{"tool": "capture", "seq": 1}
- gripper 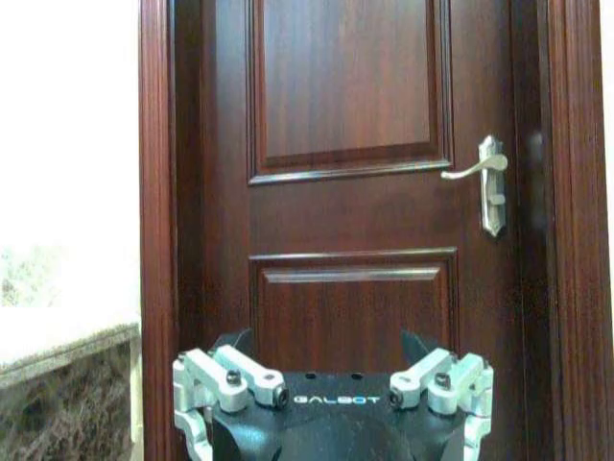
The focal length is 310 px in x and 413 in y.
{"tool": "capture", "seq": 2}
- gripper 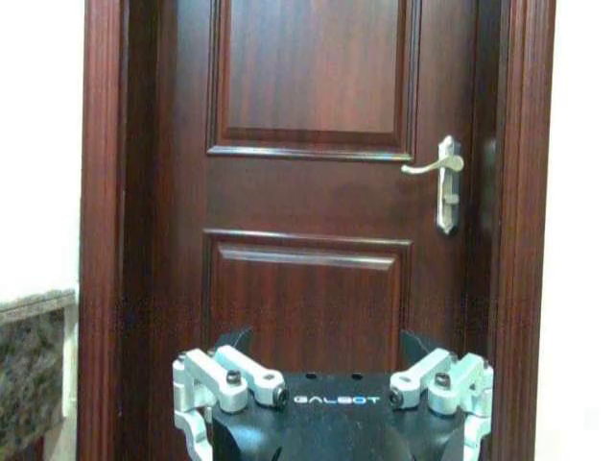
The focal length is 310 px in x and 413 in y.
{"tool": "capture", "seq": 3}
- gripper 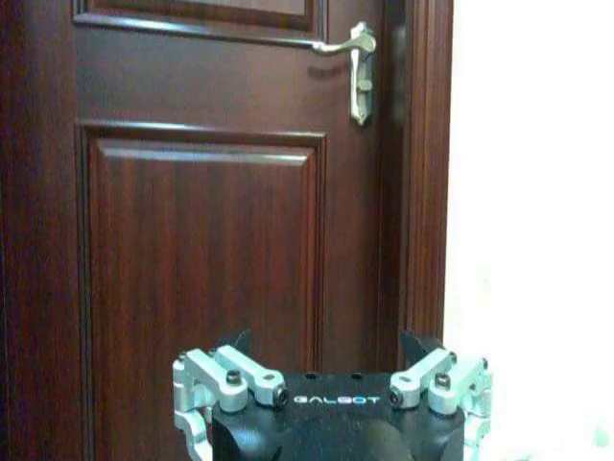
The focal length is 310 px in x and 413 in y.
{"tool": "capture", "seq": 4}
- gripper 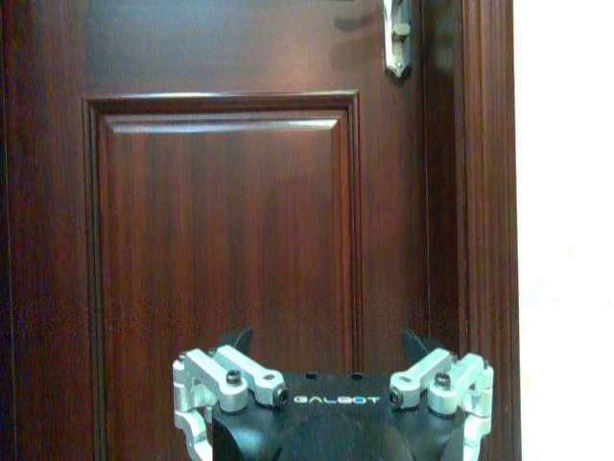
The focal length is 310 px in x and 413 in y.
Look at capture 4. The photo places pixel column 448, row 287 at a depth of 46.9cm.
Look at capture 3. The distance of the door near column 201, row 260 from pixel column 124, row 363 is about 19.9cm.
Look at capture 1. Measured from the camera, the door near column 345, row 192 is 67.7cm away.
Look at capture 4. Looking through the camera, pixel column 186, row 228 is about 50.7cm away.
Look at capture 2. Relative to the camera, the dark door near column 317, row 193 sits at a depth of 66.4cm.
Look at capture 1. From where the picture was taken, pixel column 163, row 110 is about 63.7cm away.
